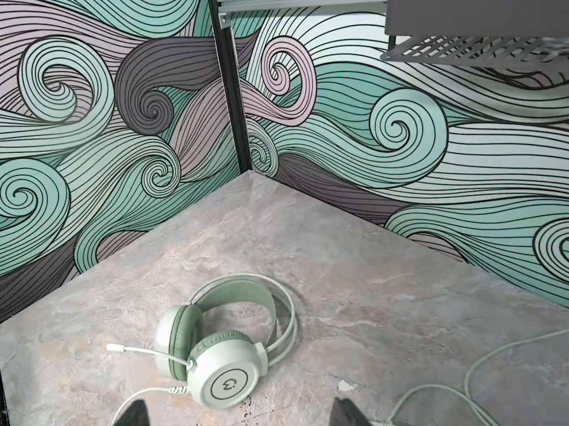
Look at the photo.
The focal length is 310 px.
### Give a pixel on the mint-green headphones, and its distance along the optical axis in centimetres. Not visible? Then just say "none".
(215, 349), 39.2 cm

